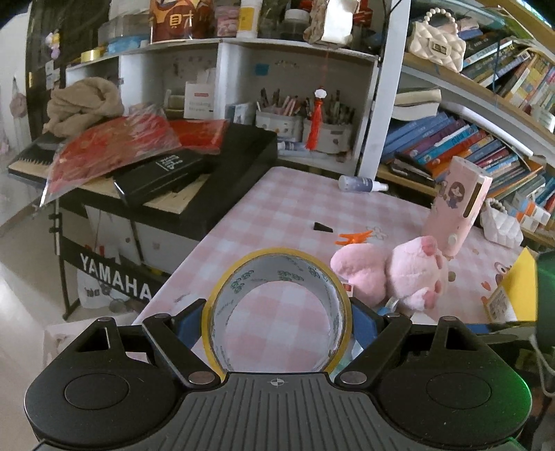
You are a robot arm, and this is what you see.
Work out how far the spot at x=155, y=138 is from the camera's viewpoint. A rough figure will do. It's 51 centimetres away.
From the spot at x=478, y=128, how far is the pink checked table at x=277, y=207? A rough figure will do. I'd say 56 centimetres.
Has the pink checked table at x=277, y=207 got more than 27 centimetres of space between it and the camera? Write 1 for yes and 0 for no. 1
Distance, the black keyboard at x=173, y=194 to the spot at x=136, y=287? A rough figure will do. That's roughly 50 centimetres.
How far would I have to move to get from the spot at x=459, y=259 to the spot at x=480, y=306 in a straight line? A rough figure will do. They're about 12 centimetres apart.
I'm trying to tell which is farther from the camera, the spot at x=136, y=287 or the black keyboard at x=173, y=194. The spot at x=136, y=287 is deeper.
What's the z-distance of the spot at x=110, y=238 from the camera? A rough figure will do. I'd say 102 centimetres.
